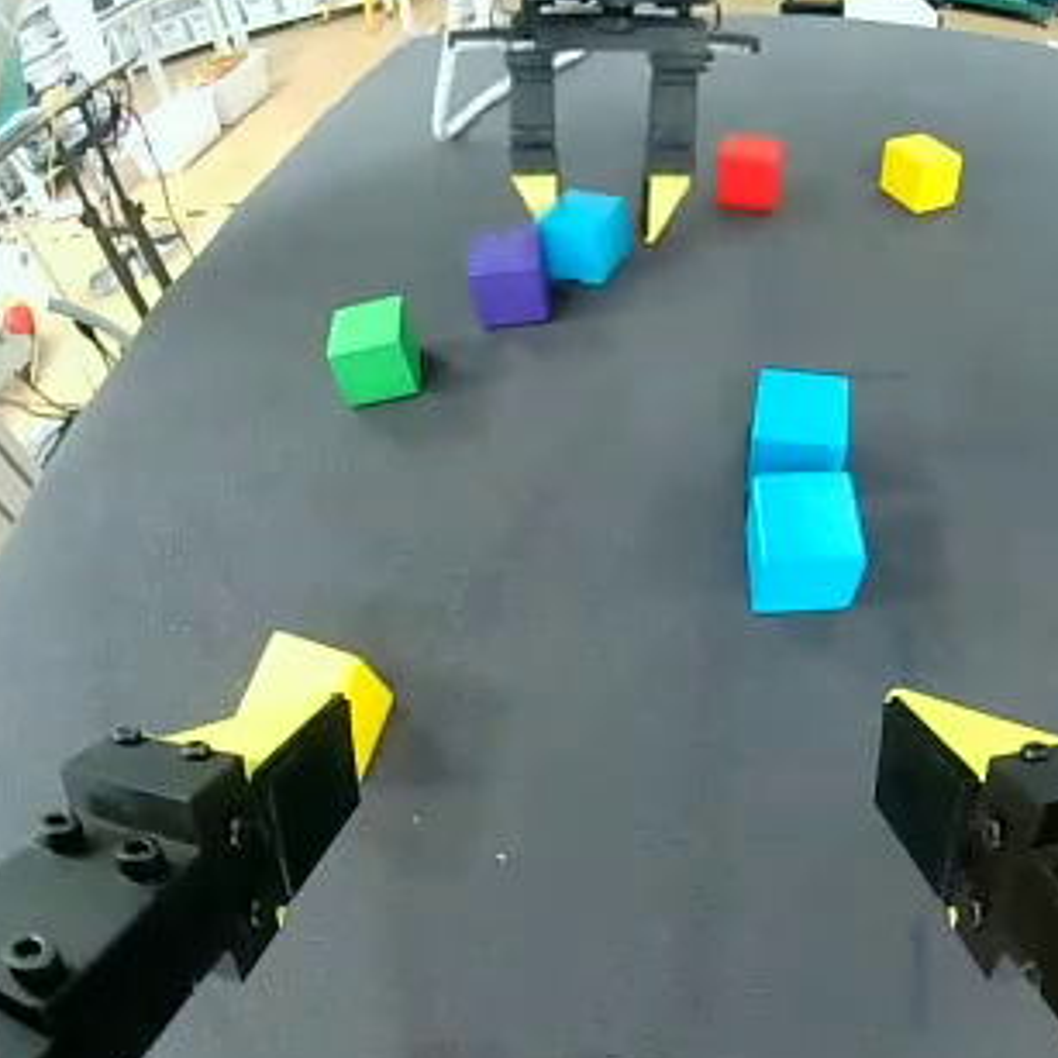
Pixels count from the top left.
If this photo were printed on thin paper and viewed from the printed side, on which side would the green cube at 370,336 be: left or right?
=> left
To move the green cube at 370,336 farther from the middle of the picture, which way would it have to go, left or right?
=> left
